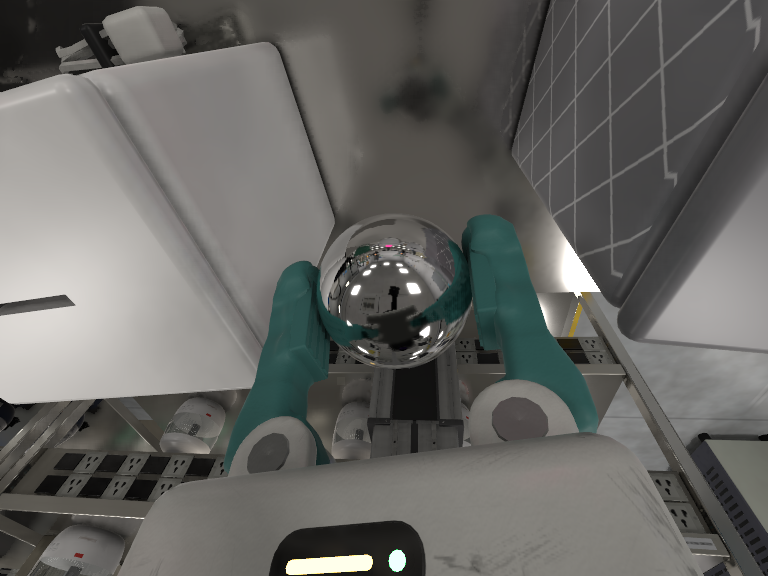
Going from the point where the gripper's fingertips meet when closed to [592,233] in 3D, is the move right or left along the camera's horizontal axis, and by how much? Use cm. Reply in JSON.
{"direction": "right", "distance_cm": 7.7}

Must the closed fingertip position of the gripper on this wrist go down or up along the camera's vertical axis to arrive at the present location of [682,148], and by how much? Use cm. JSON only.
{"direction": "up", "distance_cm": 3.0}

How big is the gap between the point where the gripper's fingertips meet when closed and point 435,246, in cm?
3.1

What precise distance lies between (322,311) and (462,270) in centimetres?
4.2

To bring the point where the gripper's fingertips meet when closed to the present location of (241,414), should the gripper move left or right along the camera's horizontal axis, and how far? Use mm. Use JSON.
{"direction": "left", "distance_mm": 38}

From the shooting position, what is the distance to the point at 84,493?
37.44 inches

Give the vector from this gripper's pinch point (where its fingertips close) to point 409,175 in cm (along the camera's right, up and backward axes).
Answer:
(1.7, 8.2, -15.1)

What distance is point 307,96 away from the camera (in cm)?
24.5

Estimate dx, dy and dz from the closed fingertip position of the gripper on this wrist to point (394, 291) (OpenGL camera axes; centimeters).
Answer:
(-0.1, -0.8, 3.5)

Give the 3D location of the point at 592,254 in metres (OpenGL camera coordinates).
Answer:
(0.080, 0.013, -0.132)

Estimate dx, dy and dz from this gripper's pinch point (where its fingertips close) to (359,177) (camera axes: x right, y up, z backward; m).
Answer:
(-0.023, 0.082, -0.155)

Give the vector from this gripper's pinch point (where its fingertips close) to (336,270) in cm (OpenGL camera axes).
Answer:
(-1.6, -0.3, 2.8)

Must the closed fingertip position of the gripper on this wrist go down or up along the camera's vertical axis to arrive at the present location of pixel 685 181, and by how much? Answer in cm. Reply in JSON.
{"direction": "up", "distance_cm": 2.1}

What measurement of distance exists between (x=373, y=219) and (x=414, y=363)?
4.4 cm

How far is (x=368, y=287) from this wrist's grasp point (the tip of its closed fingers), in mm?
36

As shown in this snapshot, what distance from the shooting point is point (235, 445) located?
0.254 feet

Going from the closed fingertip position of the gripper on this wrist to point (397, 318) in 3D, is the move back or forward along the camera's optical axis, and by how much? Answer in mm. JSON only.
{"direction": "back", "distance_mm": 34}

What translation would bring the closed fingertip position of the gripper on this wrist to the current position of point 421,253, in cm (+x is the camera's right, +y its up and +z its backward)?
(0.6, 0.1, 3.2)

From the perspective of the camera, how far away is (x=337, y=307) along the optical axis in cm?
9.4

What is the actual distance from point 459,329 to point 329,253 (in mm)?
44
